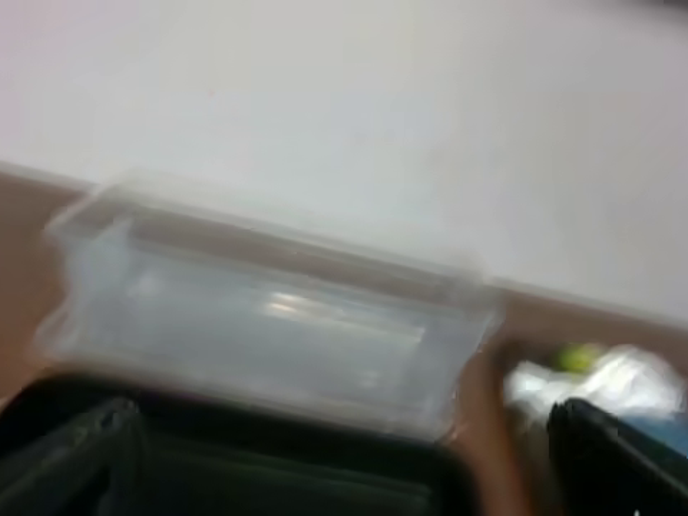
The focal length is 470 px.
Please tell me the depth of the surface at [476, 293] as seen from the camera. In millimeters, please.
~614 mm.

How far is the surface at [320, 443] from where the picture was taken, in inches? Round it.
~12 in.

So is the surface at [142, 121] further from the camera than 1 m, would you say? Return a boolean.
False

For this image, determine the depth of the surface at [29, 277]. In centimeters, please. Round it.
~43 cm.

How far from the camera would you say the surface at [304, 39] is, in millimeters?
~534 mm.

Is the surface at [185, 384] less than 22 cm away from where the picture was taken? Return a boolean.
False

